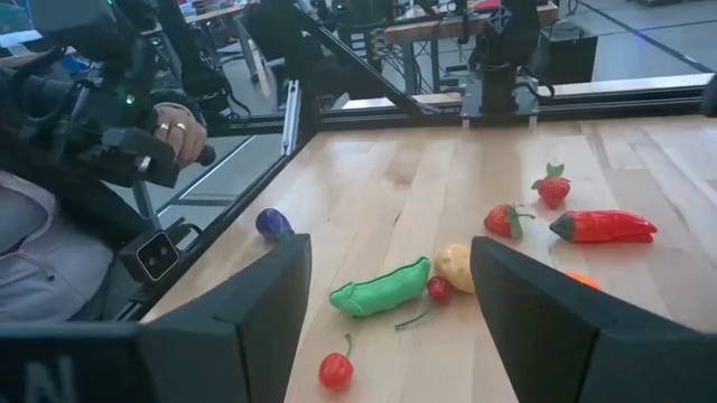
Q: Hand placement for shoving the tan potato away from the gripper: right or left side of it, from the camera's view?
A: Left
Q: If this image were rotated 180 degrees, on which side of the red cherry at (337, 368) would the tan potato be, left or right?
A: Left
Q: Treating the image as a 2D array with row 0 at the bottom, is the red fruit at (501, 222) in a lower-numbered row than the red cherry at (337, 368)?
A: No
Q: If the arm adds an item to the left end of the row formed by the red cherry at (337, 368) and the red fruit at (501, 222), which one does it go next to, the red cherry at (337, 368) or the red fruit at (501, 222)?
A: The red cherry
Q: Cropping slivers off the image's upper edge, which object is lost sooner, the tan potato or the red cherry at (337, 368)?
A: The tan potato
